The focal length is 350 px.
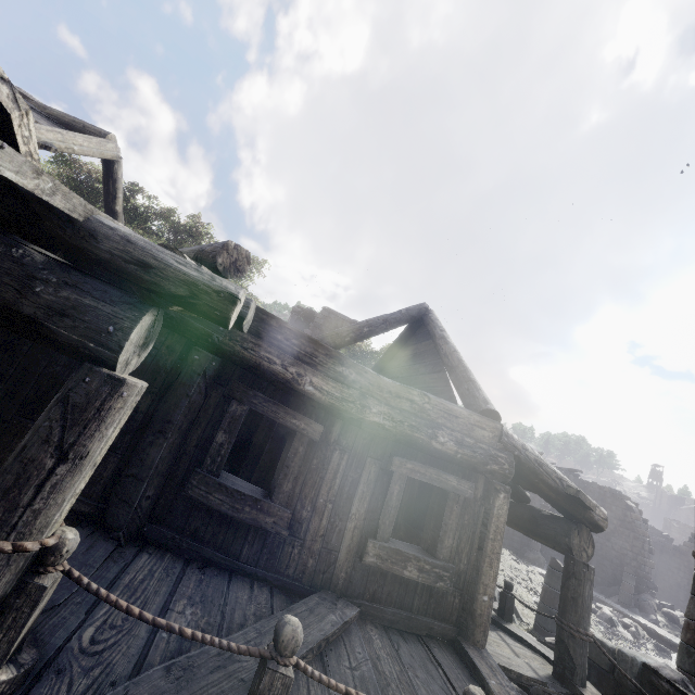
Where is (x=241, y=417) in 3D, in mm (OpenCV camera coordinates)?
(-1368, 905, 4488)

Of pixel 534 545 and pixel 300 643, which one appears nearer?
pixel 300 643

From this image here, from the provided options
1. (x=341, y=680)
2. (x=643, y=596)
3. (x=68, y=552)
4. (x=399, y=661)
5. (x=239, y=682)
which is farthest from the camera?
(x=643, y=596)

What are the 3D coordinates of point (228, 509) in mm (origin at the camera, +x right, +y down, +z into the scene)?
(-1437, 1962, 4199)

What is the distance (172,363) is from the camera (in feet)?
14.4

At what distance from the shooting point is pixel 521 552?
23.0m

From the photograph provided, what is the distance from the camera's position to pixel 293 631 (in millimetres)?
2277

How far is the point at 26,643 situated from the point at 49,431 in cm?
128

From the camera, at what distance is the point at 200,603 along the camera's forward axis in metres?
3.35

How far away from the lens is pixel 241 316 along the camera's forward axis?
310 cm

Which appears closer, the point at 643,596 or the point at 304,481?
the point at 304,481

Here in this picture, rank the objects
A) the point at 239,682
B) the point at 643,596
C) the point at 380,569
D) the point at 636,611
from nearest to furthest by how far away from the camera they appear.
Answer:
the point at 239,682 < the point at 380,569 < the point at 636,611 < the point at 643,596

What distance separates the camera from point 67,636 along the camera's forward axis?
7.90 feet

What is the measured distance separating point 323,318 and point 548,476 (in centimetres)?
2434

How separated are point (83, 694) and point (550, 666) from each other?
23.0 feet

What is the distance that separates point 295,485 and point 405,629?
2347mm

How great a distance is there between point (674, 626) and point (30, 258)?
102 ft

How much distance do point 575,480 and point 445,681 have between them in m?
30.6

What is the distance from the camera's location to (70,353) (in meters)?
2.26

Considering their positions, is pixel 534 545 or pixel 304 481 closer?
pixel 304 481

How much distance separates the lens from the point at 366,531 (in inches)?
183

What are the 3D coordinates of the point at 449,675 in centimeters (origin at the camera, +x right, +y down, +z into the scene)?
(116, 374, 396)

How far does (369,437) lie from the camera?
16.1ft
